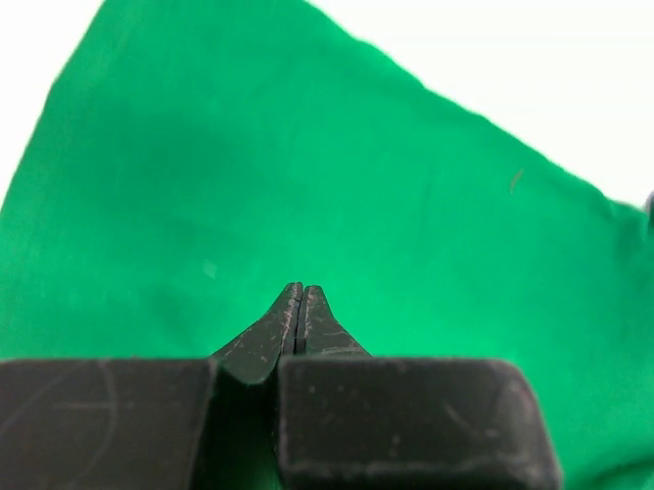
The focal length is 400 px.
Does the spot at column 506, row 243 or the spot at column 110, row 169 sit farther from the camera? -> the spot at column 506, row 243
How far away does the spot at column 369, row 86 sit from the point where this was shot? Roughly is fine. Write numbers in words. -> twenty-four centimetres
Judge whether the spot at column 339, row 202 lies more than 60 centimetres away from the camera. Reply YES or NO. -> NO
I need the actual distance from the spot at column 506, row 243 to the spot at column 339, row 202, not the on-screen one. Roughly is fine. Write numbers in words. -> twelve centimetres
